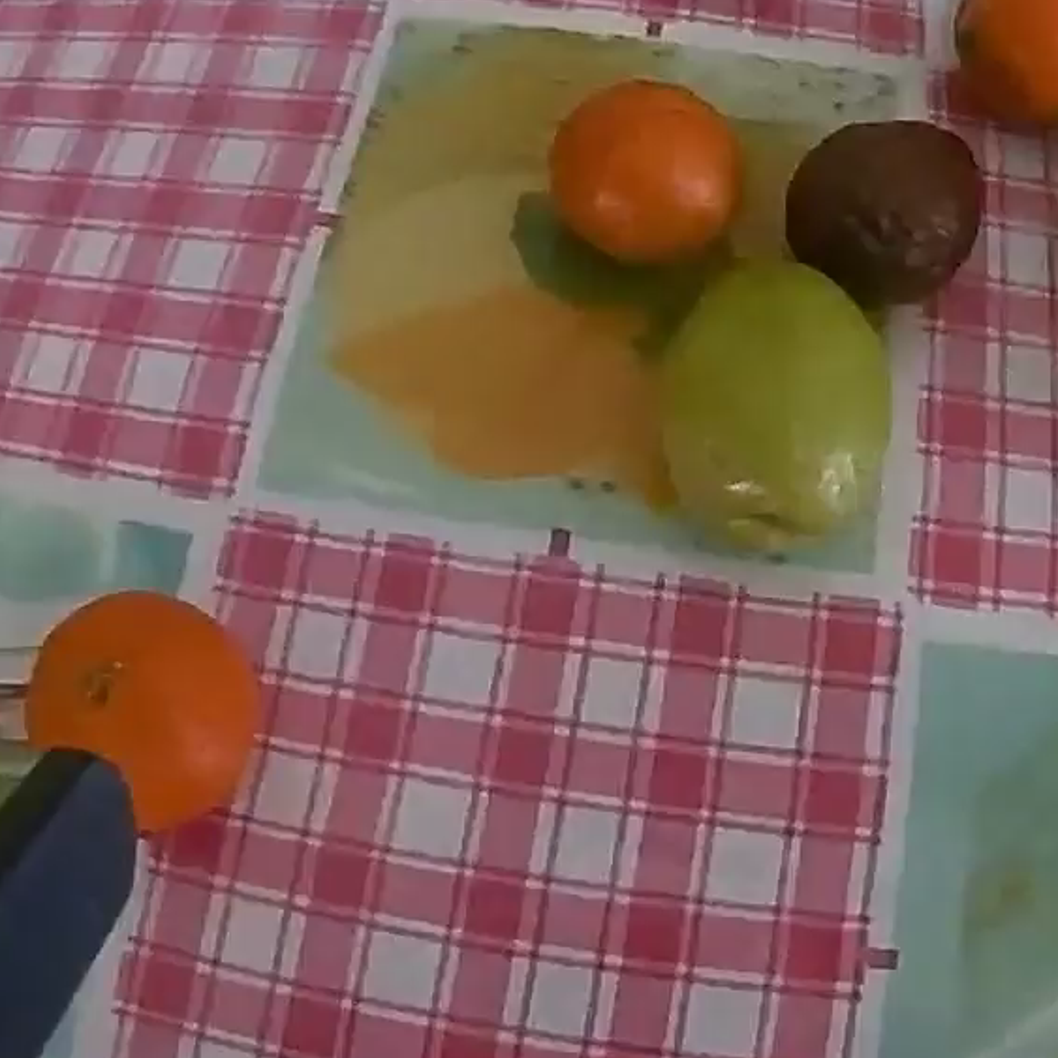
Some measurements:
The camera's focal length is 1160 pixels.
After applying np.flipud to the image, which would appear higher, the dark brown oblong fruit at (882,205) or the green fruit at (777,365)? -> The green fruit
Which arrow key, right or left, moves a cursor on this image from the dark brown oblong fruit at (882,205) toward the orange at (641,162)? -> Left
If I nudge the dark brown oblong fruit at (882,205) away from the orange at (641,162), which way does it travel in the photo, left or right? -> Right
